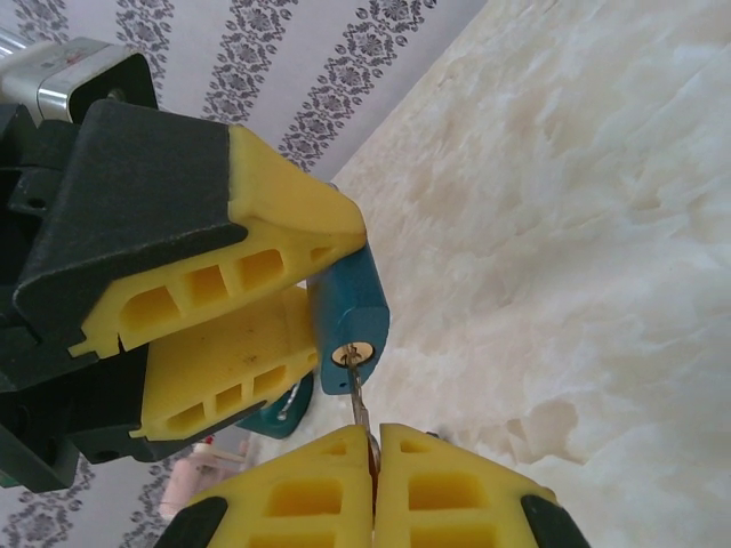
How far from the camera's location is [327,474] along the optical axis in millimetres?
71

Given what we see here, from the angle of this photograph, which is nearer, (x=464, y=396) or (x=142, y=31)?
(x=464, y=396)

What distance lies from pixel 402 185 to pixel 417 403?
254 millimetres

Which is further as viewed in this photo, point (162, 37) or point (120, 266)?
point (162, 37)

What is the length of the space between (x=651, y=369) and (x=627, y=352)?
0.47 inches

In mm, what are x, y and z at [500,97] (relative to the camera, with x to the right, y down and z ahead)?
(106, -143, 352)

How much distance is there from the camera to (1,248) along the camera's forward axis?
0.289ft

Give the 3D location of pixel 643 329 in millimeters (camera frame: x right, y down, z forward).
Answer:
(108, 20, 173)

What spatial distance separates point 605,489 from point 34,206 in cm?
19.4

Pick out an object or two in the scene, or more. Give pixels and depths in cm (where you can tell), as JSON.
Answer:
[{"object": "padlock", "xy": [351, 311], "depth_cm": 10.1}, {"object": "keyhole", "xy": [351, 357], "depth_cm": 11.1}, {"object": "key", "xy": [358, 394]}]

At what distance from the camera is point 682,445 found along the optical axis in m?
0.146

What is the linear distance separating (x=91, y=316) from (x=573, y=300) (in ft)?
0.641

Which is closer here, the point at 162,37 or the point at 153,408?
the point at 153,408

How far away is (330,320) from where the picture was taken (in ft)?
0.347

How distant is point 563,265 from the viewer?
8.82 inches

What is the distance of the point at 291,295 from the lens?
0.459 feet

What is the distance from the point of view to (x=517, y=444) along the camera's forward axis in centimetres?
20.6

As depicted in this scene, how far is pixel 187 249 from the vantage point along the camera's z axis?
3.25 inches
